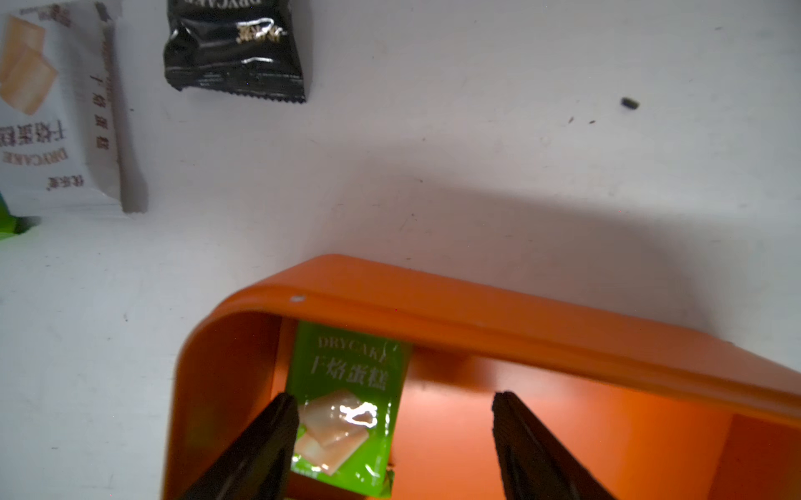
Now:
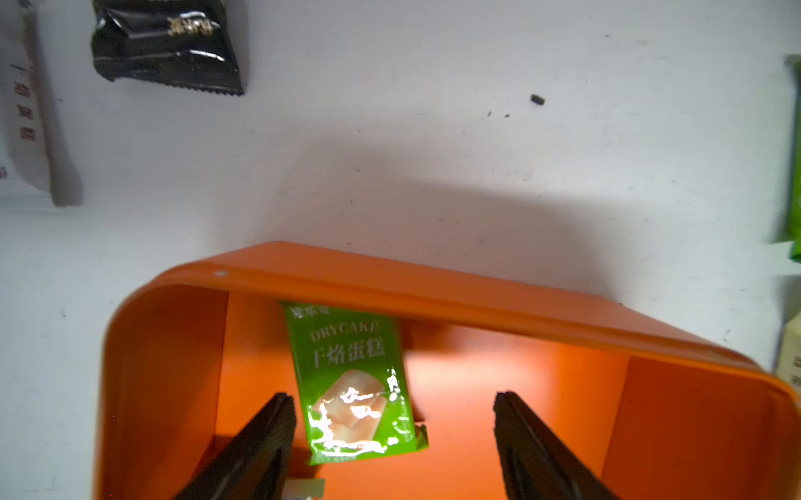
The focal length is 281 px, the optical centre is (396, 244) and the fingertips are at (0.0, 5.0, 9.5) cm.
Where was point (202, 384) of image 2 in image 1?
[255, 403]
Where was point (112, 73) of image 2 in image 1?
[180, 82]
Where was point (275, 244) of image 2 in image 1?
[331, 258]
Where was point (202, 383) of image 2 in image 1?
[255, 401]
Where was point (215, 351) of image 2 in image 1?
[269, 370]
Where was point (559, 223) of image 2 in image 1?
[649, 243]
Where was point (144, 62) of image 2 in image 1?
[211, 71]
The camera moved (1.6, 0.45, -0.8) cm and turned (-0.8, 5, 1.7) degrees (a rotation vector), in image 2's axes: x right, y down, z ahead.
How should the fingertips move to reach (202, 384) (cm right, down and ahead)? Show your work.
Same point in image 1: (255, 403)
Lens distortion: small
With the camera's turn undone = (255, 403) rotated by (0.8, -5, -1.7) degrees = (229, 410)
Shift in x = 229 - 202 = 27 px
Pixels from centre = 229 - 396 = -167 px
Depth = (focal length × move right - pixels from centre × move ahead) / shift = (281 × 1.6 - (-167) × (-0.8)) / 27 = (449.6 - 133.6) / 27 = 316 / 27 = 11.7 cm
Right of the camera ≈ -8.1 cm
Down from the camera ≈ 5.5 cm
From the fingertips = (right, down, depth) - fingertips = (-8.1, 5.5, 11.7) - (0.0, 5.0, 9.5) = (-8.1, 0.5, 2.2) cm
Is that point where the fingertips would close? no
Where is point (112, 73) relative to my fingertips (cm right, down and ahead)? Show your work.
Same point in image 1: (180, 82)
Lens distortion: small, but non-square pixels can throw off triangulation
Estimated depth ≈ 10.8 cm
Right of the camera ≈ -11.0 cm
Down from the camera ≈ -6.2 cm
From the fingertips = (right, down, depth) - fingertips = (-11.0, -6.2, 10.8) - (0.0, 5.0, 9.5) = (-11.0, -11.2, 1.3) cm
Is that point where the fingertips would close? no
